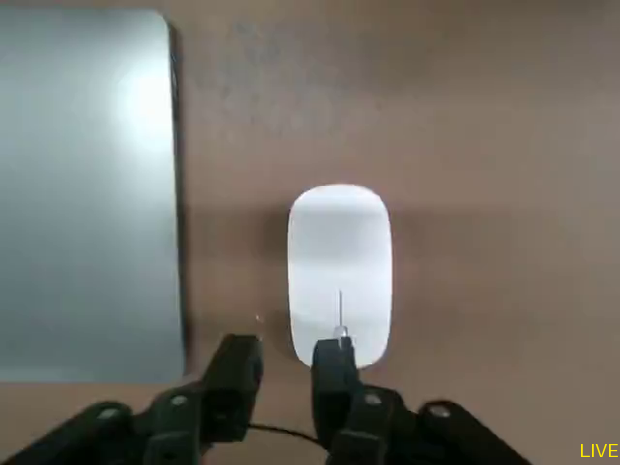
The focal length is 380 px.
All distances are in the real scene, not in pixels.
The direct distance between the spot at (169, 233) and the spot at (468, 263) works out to 18.1 centimeters.
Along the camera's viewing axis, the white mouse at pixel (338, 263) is 21.7 centimeters out.
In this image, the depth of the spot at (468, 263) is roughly 23.2 centimeters.
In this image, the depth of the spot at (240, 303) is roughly 23.2 centimeters.
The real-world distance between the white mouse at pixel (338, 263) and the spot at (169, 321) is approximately 10.8 centimeters.
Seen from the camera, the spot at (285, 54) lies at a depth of 20.8 centimeters.
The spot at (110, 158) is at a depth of 20.7 centimeters.
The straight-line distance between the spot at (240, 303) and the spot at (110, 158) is 11.1 centimeters.
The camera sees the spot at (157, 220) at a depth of 21.4 centimeters.
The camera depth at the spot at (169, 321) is 22.5 centimeters.
